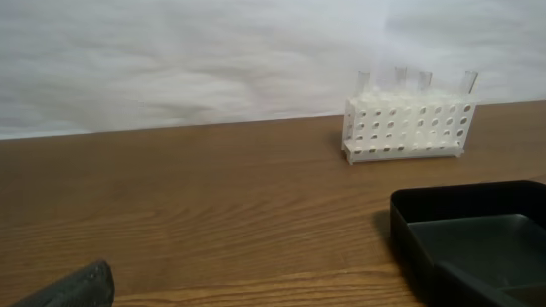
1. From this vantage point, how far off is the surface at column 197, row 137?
around 23 inches
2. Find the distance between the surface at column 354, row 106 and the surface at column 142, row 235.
around 13 inches
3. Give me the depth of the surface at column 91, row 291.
around 3 inches
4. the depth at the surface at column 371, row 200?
around 16 inches
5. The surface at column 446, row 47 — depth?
around 24 inches
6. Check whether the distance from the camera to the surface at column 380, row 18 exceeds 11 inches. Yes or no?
yes
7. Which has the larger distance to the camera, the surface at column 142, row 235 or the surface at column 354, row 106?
the surface at column 354, row 106
